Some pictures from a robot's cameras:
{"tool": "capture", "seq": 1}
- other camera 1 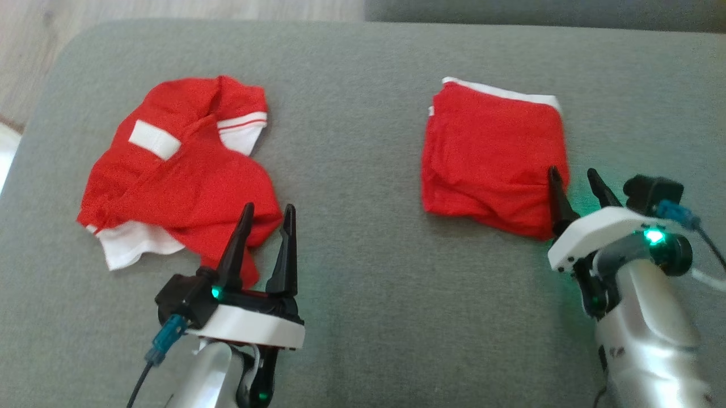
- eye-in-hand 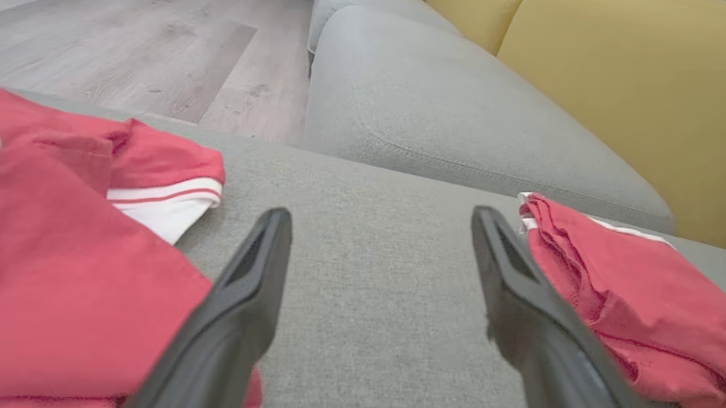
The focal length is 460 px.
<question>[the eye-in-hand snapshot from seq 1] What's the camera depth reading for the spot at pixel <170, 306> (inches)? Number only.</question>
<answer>6.9</answer>
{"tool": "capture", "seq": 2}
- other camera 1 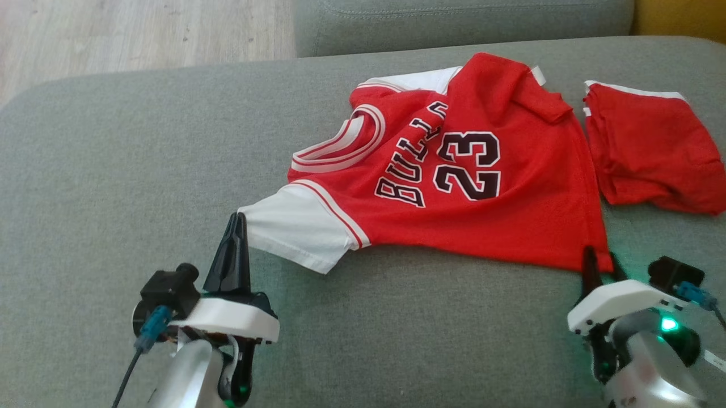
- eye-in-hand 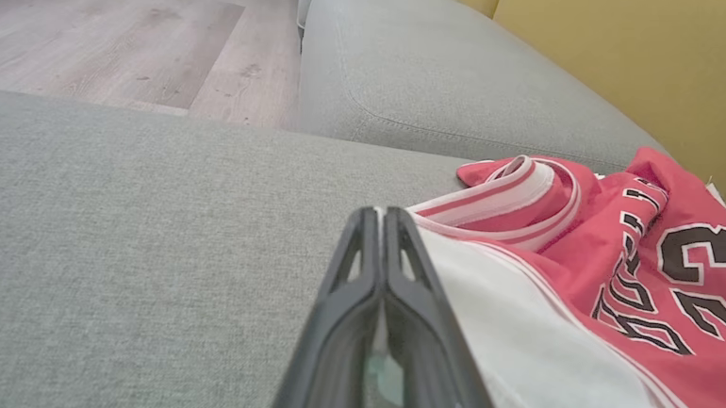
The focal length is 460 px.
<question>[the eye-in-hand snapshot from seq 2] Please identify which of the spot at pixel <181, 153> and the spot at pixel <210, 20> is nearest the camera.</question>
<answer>spot at pixel <181, 153></answer>
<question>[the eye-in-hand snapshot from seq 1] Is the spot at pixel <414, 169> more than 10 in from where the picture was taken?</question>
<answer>yes</answer>
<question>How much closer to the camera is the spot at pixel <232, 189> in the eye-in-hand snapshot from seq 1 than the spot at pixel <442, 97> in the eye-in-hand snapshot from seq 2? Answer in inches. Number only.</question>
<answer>12.1</answer>
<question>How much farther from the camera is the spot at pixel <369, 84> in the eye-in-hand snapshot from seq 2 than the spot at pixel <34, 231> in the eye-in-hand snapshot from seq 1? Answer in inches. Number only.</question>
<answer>17.5</answer>
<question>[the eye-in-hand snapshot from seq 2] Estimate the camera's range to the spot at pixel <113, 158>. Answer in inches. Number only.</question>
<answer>10.9</answer>
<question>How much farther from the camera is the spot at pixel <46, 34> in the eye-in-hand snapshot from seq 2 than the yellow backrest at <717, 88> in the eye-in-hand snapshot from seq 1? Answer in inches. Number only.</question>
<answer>22.7</answer>
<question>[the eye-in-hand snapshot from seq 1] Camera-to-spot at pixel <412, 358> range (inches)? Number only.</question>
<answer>8.7</answer>
